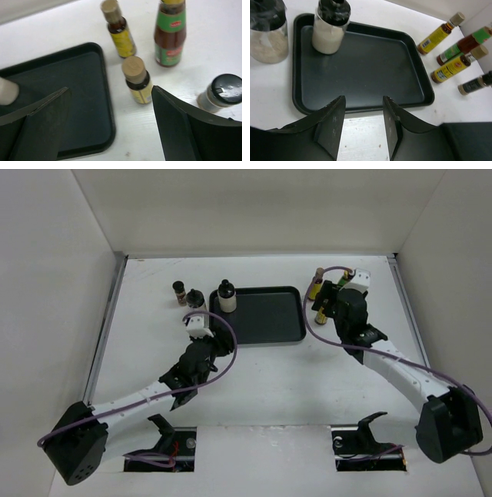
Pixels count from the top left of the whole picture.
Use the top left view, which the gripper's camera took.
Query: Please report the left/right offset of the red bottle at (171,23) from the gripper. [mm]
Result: Right by 79mm.
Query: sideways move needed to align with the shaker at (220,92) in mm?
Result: Right by 139mm.
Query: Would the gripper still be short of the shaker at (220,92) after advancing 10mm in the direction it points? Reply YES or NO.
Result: YES.
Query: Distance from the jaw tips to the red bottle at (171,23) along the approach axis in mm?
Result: 104mm.
